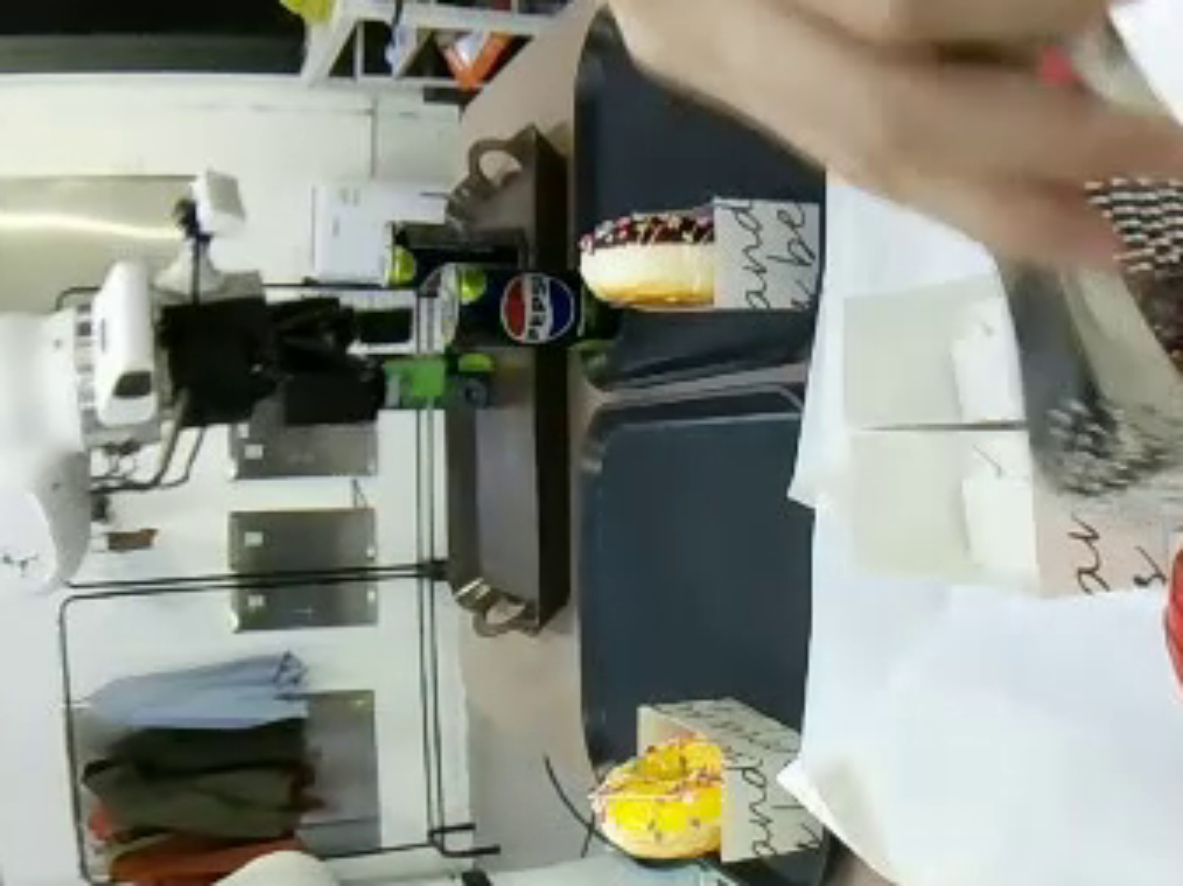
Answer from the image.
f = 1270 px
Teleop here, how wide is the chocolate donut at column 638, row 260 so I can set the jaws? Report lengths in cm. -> Probably around 4.5cm.
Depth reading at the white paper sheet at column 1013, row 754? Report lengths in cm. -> It's roughly 45.3cm from the lens.
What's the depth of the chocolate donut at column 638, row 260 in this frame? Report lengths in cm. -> Around 59.1cm.
